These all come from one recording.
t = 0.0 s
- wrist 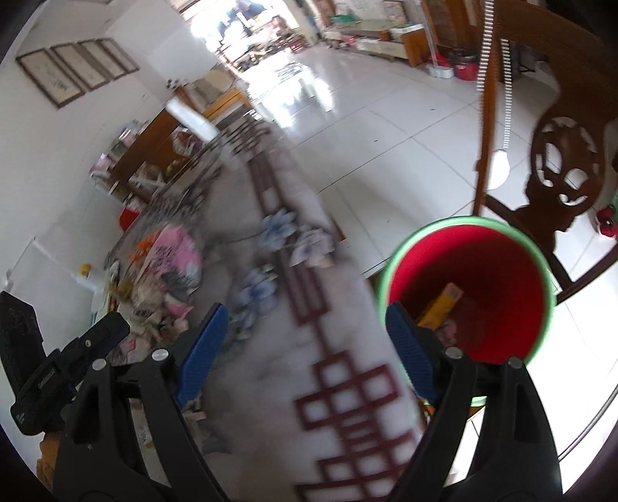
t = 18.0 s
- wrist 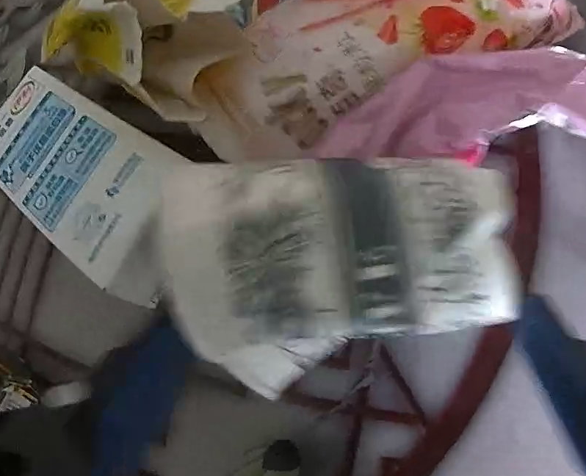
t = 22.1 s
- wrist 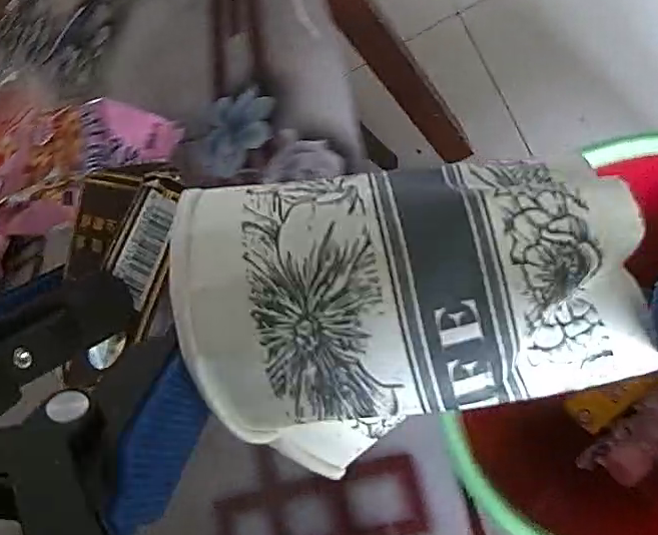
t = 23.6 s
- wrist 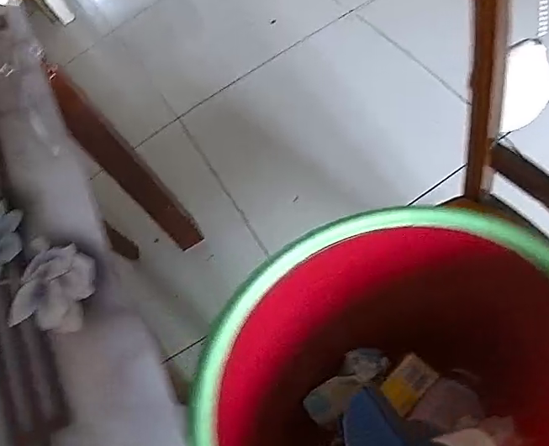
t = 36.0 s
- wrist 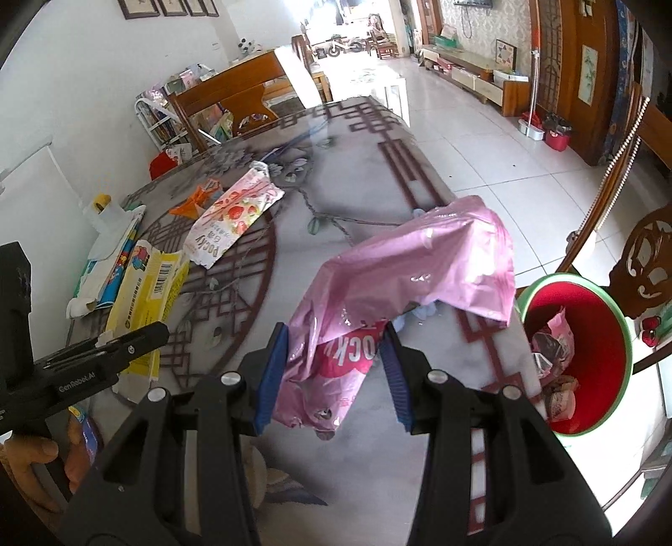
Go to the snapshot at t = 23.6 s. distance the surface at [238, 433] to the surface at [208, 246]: 84.9 centimetres.
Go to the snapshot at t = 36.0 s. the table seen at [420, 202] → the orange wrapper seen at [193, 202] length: 35.1 centimetres.
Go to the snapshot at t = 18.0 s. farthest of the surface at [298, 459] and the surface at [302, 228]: The surface at [298, 459].
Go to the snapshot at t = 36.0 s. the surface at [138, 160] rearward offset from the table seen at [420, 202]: 48.1 centimetres.
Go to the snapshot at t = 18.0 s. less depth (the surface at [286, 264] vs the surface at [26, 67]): The surface at [286, 264].
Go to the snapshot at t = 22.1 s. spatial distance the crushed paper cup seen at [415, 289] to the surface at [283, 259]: 2.1 centimetres.
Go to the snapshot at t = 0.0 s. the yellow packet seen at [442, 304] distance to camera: 39.1 centimetres.
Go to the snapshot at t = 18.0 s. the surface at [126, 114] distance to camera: 20.0 centimetres.
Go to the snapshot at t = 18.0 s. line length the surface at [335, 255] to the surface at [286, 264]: 1.1 centimetres.
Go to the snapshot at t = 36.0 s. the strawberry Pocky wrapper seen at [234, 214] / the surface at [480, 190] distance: 138.8 centimetres.
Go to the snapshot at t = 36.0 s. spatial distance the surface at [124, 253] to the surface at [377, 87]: 187.2 centimetres.
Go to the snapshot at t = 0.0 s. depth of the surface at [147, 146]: 62.3 centimetres.
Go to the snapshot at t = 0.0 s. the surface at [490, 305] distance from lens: 32.9 centimetres.
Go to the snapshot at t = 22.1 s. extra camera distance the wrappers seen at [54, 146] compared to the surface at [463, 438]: 7.6 centimetres.
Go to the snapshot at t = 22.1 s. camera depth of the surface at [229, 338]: 9.8 centimetres.
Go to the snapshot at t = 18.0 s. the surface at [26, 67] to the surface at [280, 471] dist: 25.7 centimetres.
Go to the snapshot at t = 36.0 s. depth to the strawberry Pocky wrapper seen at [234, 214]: 33.9 centimetres.
